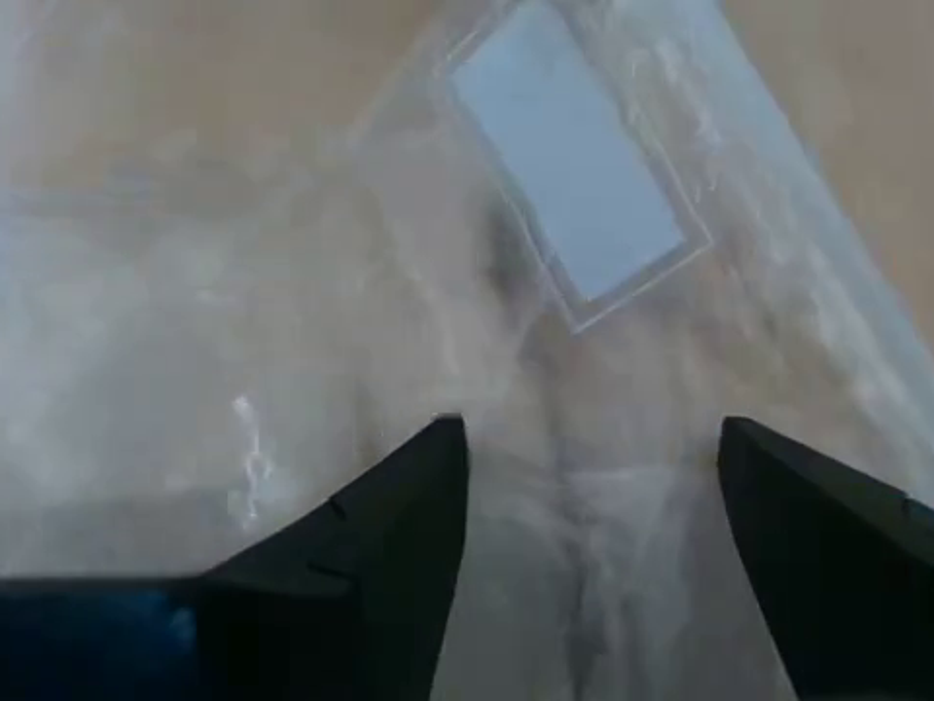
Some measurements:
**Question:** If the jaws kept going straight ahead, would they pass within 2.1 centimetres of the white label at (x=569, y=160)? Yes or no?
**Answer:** No

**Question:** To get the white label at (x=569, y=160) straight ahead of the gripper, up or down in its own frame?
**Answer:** Up

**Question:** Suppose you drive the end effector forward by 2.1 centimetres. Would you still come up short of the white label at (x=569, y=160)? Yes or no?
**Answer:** Yes

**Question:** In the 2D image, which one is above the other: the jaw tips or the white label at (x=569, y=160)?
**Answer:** The white label at (x=569, y=160)

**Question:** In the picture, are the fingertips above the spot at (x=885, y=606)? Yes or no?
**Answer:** Yes

